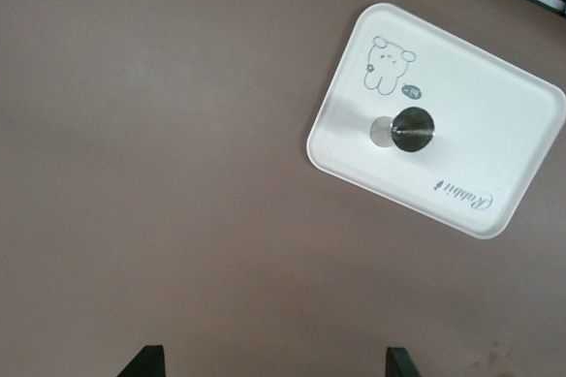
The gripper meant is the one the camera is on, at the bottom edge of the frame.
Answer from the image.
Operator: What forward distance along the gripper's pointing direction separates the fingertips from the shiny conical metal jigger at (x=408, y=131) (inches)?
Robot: 9.8 in
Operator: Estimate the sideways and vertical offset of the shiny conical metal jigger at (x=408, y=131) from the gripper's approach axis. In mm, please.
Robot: 127 mm to the right / 144 mm up
